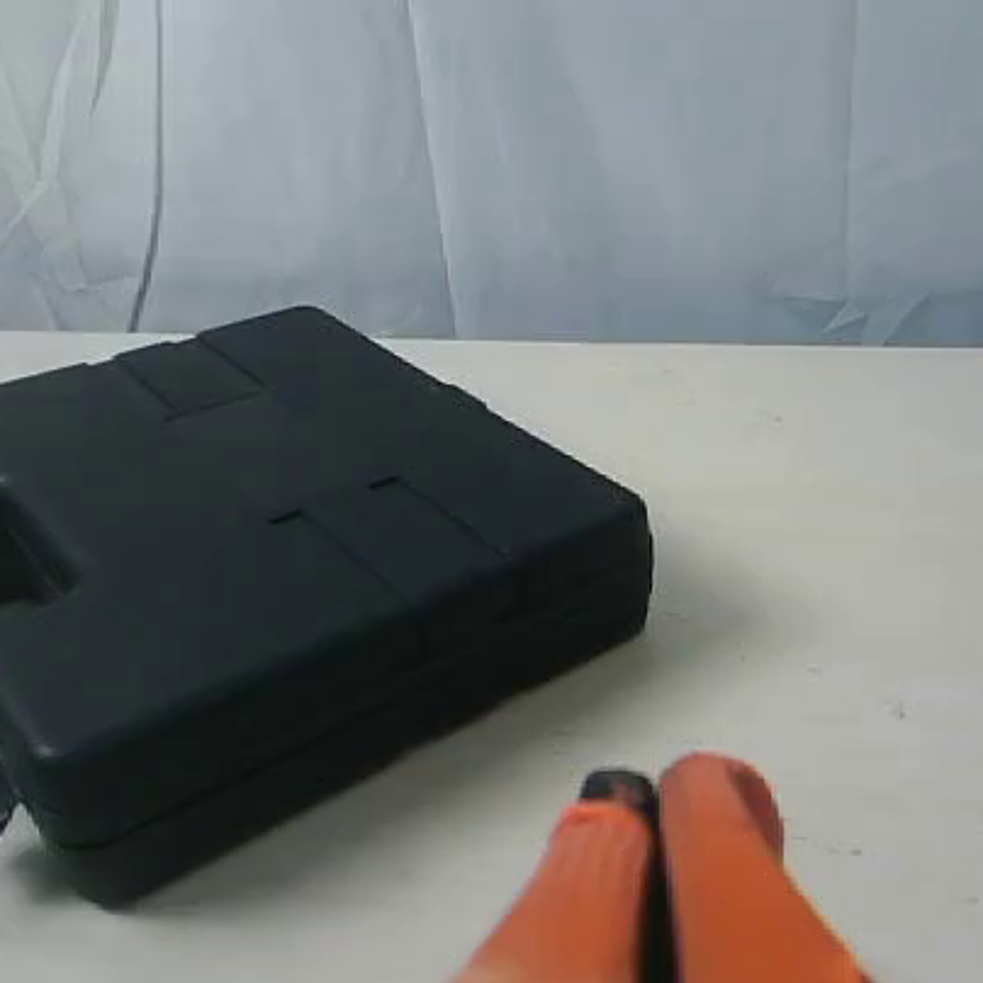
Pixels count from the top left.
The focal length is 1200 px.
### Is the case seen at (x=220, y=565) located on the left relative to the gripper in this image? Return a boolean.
true

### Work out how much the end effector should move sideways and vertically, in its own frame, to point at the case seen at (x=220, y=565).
left: 0.130 metres, then down: 0.063 metres

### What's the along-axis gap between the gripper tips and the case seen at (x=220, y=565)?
0.237 metres

